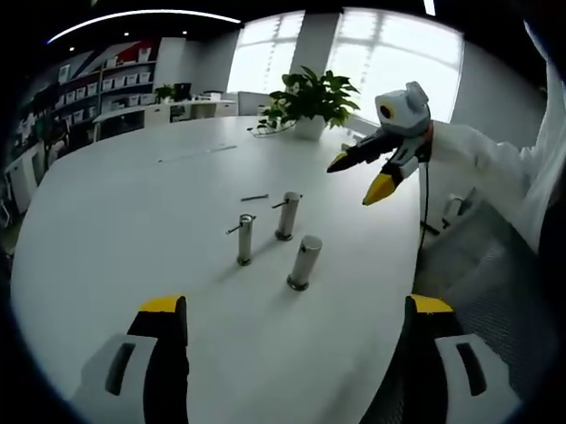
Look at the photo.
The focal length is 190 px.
- Which would the camera see as farther away: the potted plant at <307, 98> or the point at <398, 269>? Answer in JSON.
- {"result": "potted plant at <307, 98>"}
- Which would the camera see as farther away: the point at <366, 321> or the loose cotter pin at <253, 198>? Answer in JSON.
- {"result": "loose cotter pin at <253, 198>"}
- Which would the camera see as farther away: the point at <396, 233> or the point at <194, 281>? Answer in JSON.
- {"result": "point at <396, 233>"}
